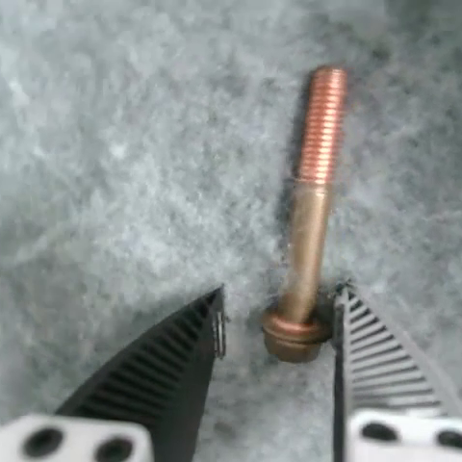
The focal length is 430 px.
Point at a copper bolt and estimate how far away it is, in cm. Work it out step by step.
Position in the image: (295, 334)
Edges: (294, 361), (313, 73)
Size in pixels = sqrt((313 - 294)^2 + (361 - 73)^2) = 289 px
Real size ≈ 7.5 cm
Depth = focal length * real size / size in pixels = 430 * 7.5 / 289 = 11.2 cm
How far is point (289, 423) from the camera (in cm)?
13.5
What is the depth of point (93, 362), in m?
0.139
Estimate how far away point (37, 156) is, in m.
0.121
